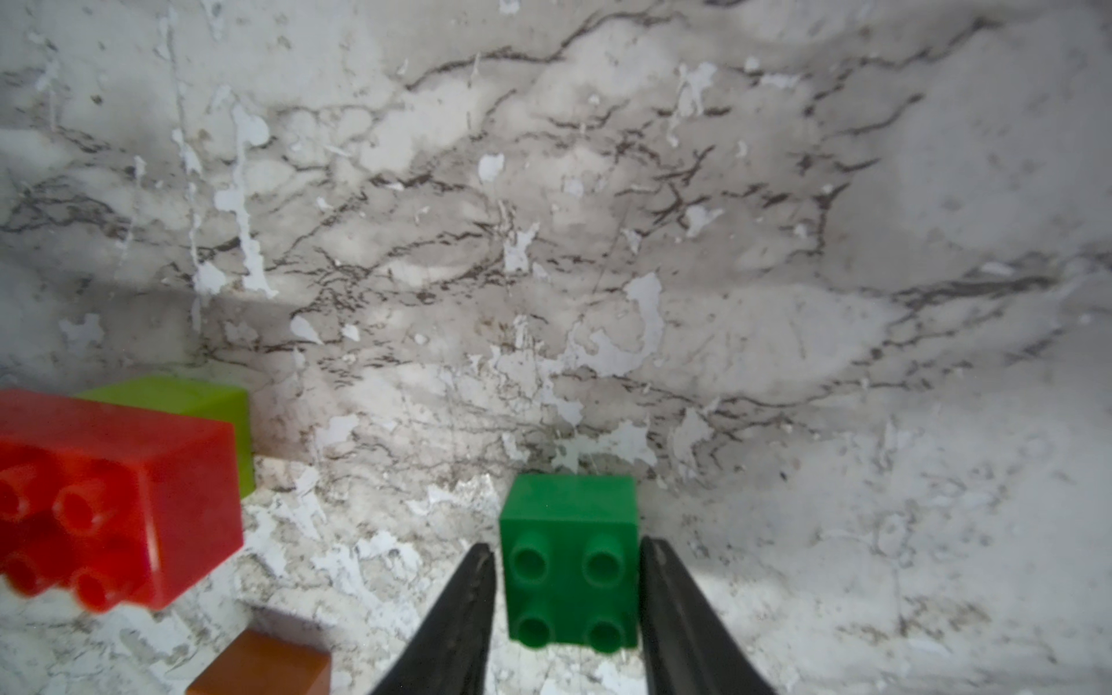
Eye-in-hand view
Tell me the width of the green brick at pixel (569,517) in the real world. 0.03 meters
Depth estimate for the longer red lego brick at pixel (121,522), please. 0.08 meters
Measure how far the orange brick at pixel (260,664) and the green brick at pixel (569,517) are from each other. 0.11 meters
